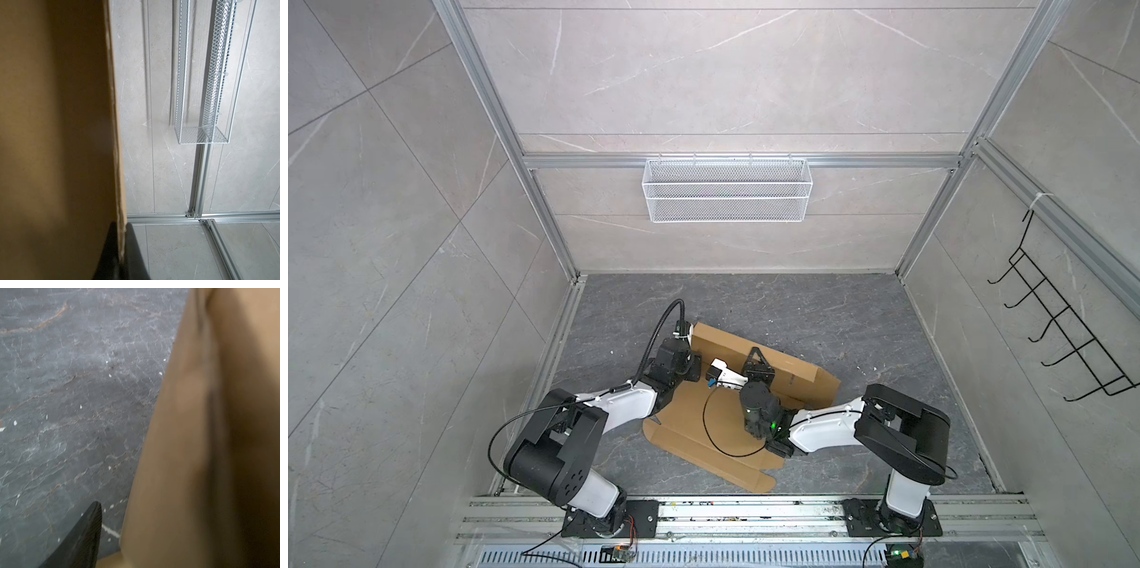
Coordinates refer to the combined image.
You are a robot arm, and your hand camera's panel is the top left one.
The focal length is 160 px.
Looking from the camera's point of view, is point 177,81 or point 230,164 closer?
point 177,81

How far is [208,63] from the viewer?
0.470 metres

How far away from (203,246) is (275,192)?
368mm

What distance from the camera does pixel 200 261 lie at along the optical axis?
624mm

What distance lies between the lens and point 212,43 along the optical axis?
0.434 m

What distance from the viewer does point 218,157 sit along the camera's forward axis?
62.7cm

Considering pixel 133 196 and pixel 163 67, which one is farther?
pixel 133 196

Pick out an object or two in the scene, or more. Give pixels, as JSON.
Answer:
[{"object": "wire basket", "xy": [199, 135]}]

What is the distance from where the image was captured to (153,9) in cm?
41.4

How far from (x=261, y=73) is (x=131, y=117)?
0.399 m

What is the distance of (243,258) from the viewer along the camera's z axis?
63.2 cm

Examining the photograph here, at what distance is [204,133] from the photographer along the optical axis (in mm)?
517

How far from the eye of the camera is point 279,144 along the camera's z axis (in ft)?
2.029

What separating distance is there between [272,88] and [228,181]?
1.138 feet

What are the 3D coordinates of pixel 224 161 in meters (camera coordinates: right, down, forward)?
(0.313, 0.076, 0.637)

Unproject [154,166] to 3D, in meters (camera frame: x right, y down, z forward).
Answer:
(0.054, 0.099, 0.633)

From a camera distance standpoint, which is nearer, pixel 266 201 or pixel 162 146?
pixel 162 146

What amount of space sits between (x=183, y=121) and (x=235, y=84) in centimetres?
17.6
